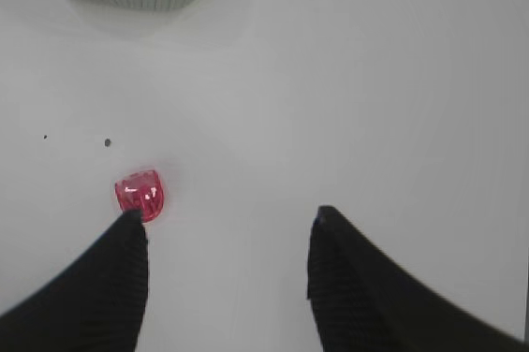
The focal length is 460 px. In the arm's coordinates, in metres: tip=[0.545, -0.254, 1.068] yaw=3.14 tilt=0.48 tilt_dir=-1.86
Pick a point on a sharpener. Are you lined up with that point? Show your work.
Sharpener: pixel (140, 195)
Spot straight below the gripper: (174, 162)
Error right in the image ≈ -0.028 m
Error up in the image ≈ -0.025 m
Image right, in the arm's axes = (cos(yaw), sin(yaw)) = (cos(3.14), sin(3.14)) = (-1.000, 0.002)
Image up, in the arm's axes = (-sin(yaw), cos(yaw)) = (-0.002, -1.000)
Move = error right × image right + error up × image up = -0.028 × (-1.000, 0.002) + (-0.025) × (-0.002, -1.000) = (0.028, 0.025) m
New position = tip + move = (0.545, -0.254) + (0.028, 0.025) = (0.573, -0.229) m
Length of the move = √(0.028² + 0.025²) = 0.038 m
Lined up (within 0.02 m)? 0.038 ≥ 0.02, so no
